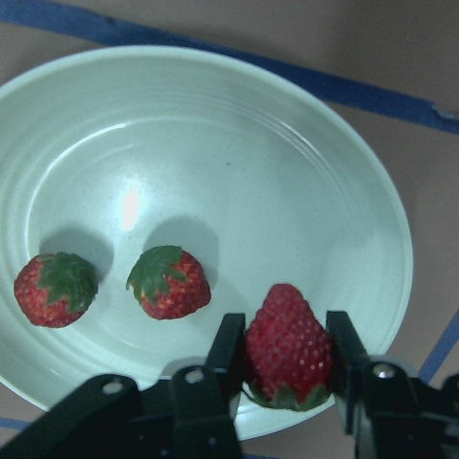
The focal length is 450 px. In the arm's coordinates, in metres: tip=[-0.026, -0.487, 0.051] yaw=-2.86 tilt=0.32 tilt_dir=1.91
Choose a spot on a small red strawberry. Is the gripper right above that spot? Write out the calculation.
Small red strawberry: pixel (169, 284)
Where the gripper would land: (277, 258)
Error right in the image ≈ -0.045 m
Error up in the image ≈ 0.005 m (measured in the arm's xy plane; from this camera angle, the point appears below the landing spot)
Image right, in the arm's axes = (cos(yaw), sin(yaw)) = (cos(-2.86), sin(-2.86)) = (-0.961, -0.278)
Image up, in the arm's axes = (-sin(yaw), cos(yaw)) = (0.278, -0.961)
Move = error right × image right + error up × image up = -0.045 × (-0.961, -0.278) + 0.005 × (0.278, -0.961) = (0.045, 0.008) m
New position = tip + move = (-0.026, -0.487) + (0.045, 0.008) = (0.019, -0.479) m
Length of the move = √(0.045² + 0.008²) = 0.046 m
Lined up (within 0.02 m)? 0.046 ≥ 0.02, so no
